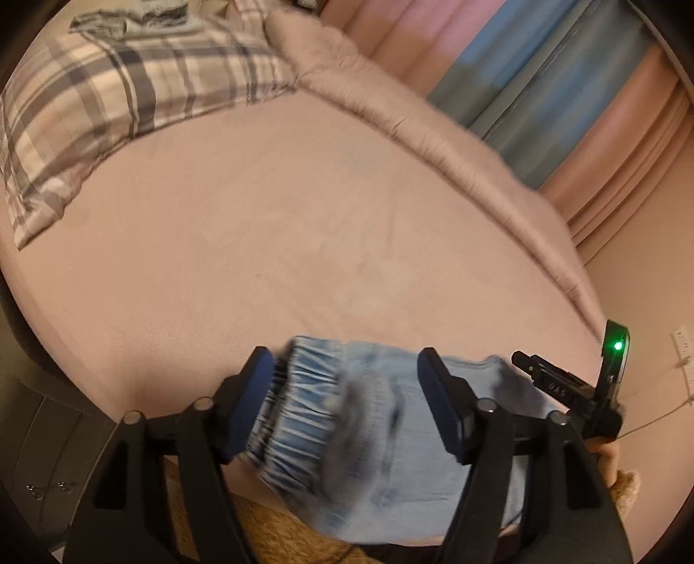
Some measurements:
distance from camera to point (389, 211)?
Answer:
Point (389, 211) is at a depth of 35.5 cm.
Relative to the camera, is point (368, 389) farther off than point (473, 413)?
Answer:
yes
Range to point (427, 372)?
Answer:
In camera coordinates, point (427, 372) has a depth of 10.2 cm.
Work out which of point (247, 258) and point (359, 269) is closer to the camera.
Answer:
Out of point (247, 258) and point (359, 269), closest to the camera is point (247, 258).
Less than 34 cm between the lens and point (286, 240)?
Answer:
yes
Please compute the straight-line distance between point (389, 211) and point (286, 240).
Answer:
The vector from point (389, 211) to point (286, 240) has a length of 17.4 cm.
Distance of point (247, 258) relative to point (359, 269)?
Answer:
The straight-line distance between point (359, 269) and point (247, 258) is 10.7 cm.
